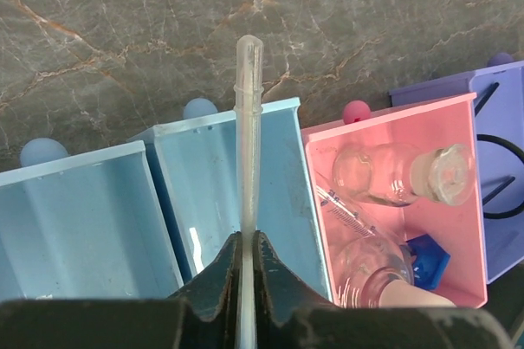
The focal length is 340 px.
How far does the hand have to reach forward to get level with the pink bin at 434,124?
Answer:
I'd say 13 cm.
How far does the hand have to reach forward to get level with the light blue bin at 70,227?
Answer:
I'd say 3 cm.
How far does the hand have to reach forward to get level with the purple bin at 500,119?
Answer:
I'd say 23 cm.
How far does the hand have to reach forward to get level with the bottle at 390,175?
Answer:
I'd say 8 cm.
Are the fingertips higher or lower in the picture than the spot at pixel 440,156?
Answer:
The fingertips are lower in the picture.
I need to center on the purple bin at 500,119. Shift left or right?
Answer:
Confirmed: right.
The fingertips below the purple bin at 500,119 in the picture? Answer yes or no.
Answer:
Yes.
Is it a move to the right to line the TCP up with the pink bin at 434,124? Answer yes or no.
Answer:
yes
